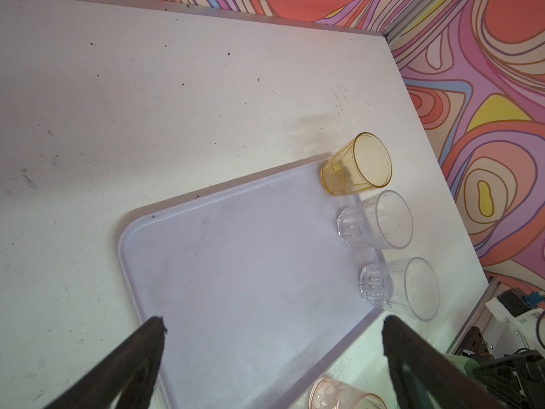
Comparing the tray at pixel [245, 276] and the surface at [59, 342], the more distant object is the tray at pixel [245, 276].
The estimated distance from the tray at pixel [245, 276] to the surface at [94, 315] is 16.2 centimeters.
Measured point to point, the surface at [120, 285] and the surface at [447, 163] are 81.8 centimeters apart.
The distance from the camera to the surface at [447, 163] exceeds that to the surface at [39, 252] by 44.3 centimeters.
Of the surface at [457, 205] and the surface at [94, 315], the camera is closer to the surface at [94, 315].
The camera depth at the surface at [120, 285] is 24.5 centimeters.
The segment joining the surface at [528, 113] and the surface at [457, 205] has a length of 25.7 centimeters.
Along the camera's viewing axis, the surface at [528, 113] is 50.8 centimeters out.
